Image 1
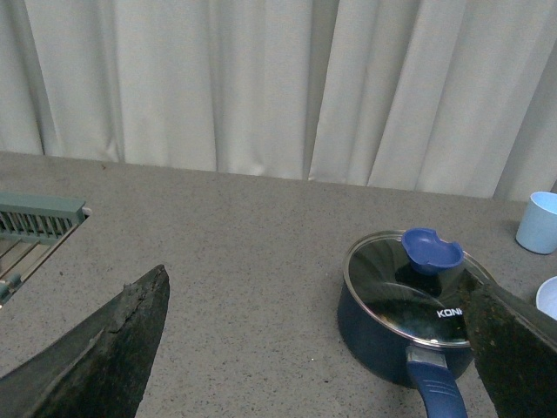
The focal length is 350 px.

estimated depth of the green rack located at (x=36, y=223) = 24.8 inches.
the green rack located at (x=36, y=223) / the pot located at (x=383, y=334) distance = 24.7 inches.
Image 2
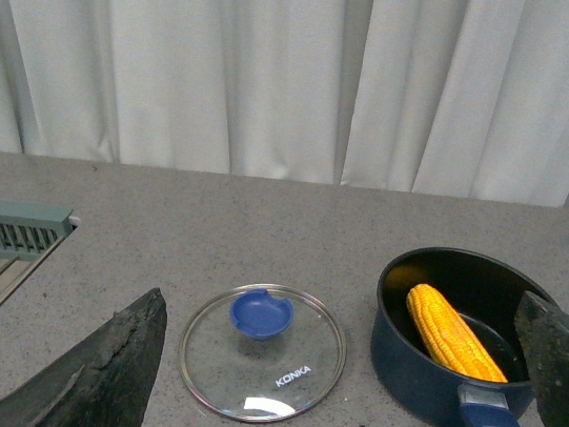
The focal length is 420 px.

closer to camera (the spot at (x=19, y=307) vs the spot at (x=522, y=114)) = The spot at (x=19, y=307).
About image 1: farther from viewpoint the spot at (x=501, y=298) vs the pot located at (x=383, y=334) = The pot located at (x=383, y=334).
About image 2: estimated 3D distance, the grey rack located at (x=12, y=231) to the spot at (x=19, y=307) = 8.8 inches.
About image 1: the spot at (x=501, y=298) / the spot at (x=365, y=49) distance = 23.4 inches.
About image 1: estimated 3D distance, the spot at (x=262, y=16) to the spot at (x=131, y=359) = 24.5 inches.
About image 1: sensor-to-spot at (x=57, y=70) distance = 25.8 inches.
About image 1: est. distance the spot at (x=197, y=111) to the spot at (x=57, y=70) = 10.8 inches.
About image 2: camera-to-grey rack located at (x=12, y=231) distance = 25.5 inches.
